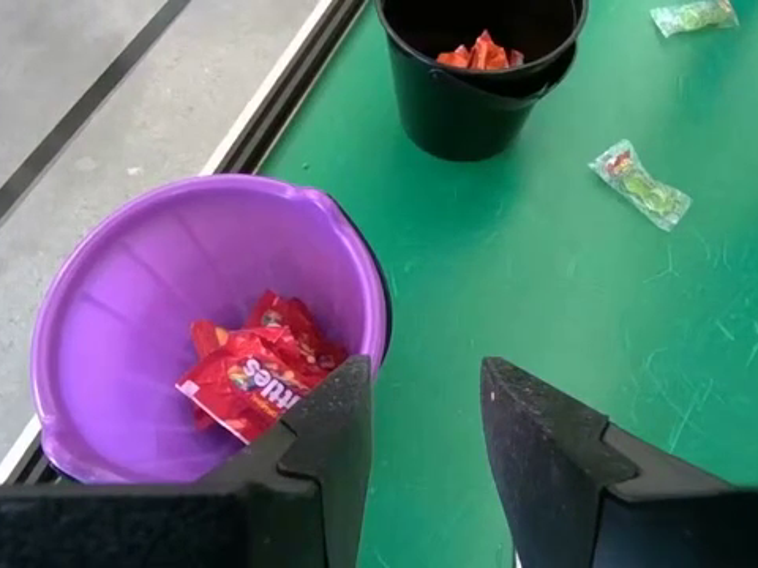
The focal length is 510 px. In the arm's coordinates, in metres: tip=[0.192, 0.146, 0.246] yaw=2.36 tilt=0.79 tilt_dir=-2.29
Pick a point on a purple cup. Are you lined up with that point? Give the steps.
Purple cup: at (225, 237)
Spot straight below the gripper: (424, 480)
Offset right in the image ~ -0.116 m
Offset up in the image ~ 0.130 m
Image right, in the arm's axes = (cos(yaw), sin(yaw)) = (cos(2.36), sin(2.36)) = (-0.710, 0.704)
Image up, in the arm's axes = (-sin(yaw), cos(yaw)) = (-0.704, -0.710)
Move = offset right * image right + offset up * image up = -0.116 * (-0.710, 0.704) + 0.130 * (-0.704, -0.710) = (-0.009, -0.174) m
New position = tip + move = (0.192, 0.146) + (-0.009, -0.174) = (0.183, -0.028) m
Length of the move = sqrt((-0.009)**2 + (-0.174)**2) = 0.174 m
Lined up (within 0.02 m)? 0.174 >= 0.02, so no
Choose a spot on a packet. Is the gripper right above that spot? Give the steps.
Packet: at (656, 198)
Spot straight below the gripper: (424, 480)
Offset right in the image ~ 0.195 m
Offset up in the image ~ 0.215 m
Image right, in the arm's axes = (cos(yaw), sin(yaw)) = (cos(2.36), sin(2.36)) = (-0.710, 0.704)
Image up, in the arm's axes = (-sin(yaw), cos(yaw)) = (-0.704, -0.710)
Move = offset right * image right + offset up * image up = 0.195 * (-0.710, 0.704) + 0.215 * (-0.704, -0.710) = (-0.290, -0.015) m
New position = tip + move = (0.192, 0.146) + (-0.290, -0.015) = (-0.098, 0.131) m
Length of the move = sqrt((-0.290)**2 + (-0.015)**2) = 0.290 m
Lined up (within 0.02 m)? 0.290 >= 0.02, so no
